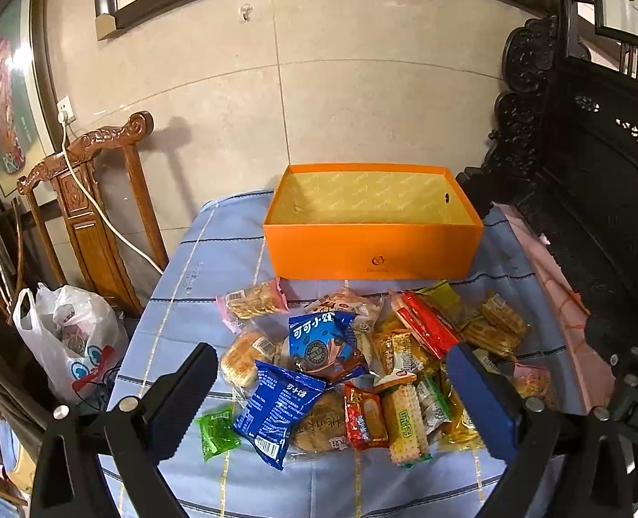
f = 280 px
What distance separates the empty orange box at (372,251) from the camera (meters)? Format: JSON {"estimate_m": 0.40}
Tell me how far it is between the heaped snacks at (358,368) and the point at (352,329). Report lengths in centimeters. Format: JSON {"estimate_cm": 7}
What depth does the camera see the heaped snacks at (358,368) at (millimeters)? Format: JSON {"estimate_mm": 262}
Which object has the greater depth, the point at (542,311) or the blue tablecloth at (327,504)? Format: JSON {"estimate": "point at (542,311)"}
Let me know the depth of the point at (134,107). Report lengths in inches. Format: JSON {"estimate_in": 19}
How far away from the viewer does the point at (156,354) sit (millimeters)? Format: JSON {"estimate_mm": 364}
